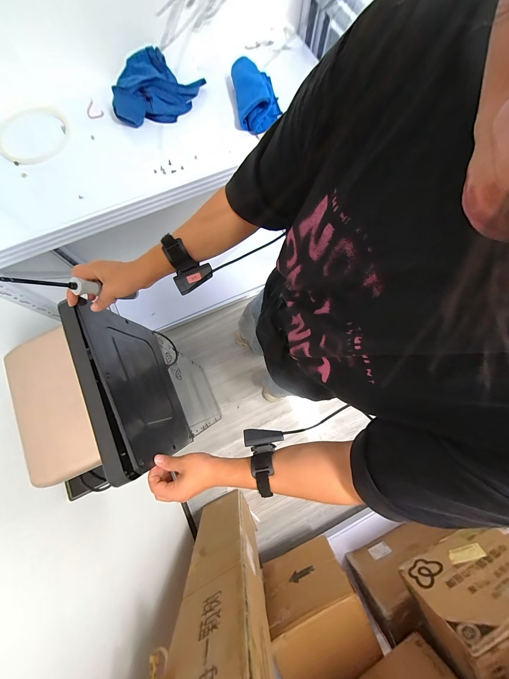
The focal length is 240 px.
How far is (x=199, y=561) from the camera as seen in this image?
0.801 metres

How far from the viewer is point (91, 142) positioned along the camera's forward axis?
0.644 metres

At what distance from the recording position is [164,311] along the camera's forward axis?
4.220ft

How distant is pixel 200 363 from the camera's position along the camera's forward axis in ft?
4.527

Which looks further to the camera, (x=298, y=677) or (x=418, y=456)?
(x=298, y=677)

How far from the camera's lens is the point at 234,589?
0.621 meters

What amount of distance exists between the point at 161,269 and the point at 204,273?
0.241ft

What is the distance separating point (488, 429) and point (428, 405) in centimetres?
4.2

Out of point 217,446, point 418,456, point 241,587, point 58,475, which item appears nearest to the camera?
point 418,456

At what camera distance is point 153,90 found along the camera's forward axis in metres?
0.605

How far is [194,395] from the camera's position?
1.302 metres

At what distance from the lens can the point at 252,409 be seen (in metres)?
1.351

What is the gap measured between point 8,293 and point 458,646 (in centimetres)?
144.1

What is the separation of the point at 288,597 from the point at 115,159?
1534 mm

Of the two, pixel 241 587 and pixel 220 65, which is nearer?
pixel 241 587

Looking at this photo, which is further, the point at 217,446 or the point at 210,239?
the point at 217,446

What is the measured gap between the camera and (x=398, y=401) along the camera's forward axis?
246mm

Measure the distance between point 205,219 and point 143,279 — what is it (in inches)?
5.66

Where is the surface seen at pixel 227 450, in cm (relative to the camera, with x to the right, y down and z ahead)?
(-14.9, 60.1, 128.5)

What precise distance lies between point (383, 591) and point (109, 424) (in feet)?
3.661

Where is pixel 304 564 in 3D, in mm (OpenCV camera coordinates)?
(202, 898, 946)

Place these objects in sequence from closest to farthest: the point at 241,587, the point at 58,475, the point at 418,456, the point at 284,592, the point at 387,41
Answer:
the point at 387,41 → the point at 418,456 → the point at 58,475 → the point at 241,587 → the point at 284,592

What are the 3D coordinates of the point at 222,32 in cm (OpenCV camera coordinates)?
(-9.1, -88.0, 67.8)
